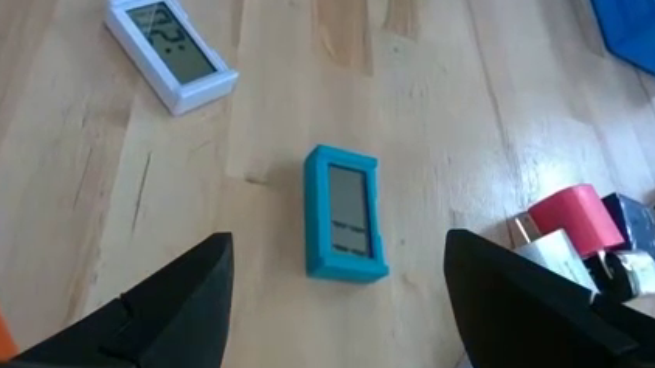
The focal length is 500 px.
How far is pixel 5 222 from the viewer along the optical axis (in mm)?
182

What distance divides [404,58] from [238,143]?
0.148m

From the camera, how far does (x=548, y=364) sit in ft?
0.237

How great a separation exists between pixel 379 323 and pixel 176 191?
0.370 ft

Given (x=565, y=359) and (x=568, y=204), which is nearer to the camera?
(x=565, y=359)

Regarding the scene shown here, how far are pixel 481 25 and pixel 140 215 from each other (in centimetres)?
31.6

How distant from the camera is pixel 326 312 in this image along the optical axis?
23.1cm

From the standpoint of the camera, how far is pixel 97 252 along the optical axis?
0.195 m

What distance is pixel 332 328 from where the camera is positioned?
0.752ft

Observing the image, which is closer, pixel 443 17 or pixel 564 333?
pixel 564 333

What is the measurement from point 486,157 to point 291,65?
142 mm

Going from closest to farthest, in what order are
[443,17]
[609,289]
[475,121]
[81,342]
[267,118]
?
1. [81,342]
2. [267,118]
3. [609,289]
4. [475,121]
5. [443,17]

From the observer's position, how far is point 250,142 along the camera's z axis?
0.250 meters

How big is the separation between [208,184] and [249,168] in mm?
23

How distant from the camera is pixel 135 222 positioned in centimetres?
20.7

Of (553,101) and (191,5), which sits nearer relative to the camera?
(191,5)

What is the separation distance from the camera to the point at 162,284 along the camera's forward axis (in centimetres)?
7.9

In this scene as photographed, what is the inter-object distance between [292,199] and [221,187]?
36mm

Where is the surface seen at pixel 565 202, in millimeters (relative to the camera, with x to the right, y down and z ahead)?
(139, 11, 301)

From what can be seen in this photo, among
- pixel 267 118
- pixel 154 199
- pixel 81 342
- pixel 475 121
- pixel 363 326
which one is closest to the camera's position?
pixel 81 342

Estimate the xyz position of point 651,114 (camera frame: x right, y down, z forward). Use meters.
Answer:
(0.299, -0.065, 0.476)

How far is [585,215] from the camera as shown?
0.298 metres

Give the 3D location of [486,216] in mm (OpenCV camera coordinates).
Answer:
(95, 19, 308)
